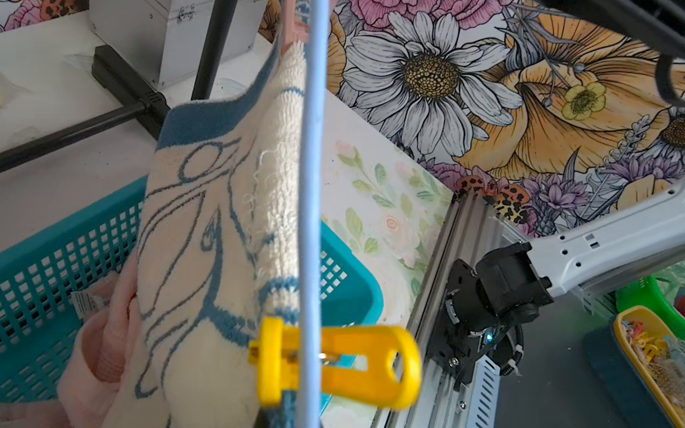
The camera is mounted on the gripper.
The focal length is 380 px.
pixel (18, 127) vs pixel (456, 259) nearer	pixel (18, 127)
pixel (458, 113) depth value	30.9 inches
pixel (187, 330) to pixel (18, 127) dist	18.4 inches
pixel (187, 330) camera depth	5.5 inches
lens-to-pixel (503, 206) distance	33.5 inches
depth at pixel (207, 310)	5.5 inches
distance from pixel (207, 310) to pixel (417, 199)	25.1 inches
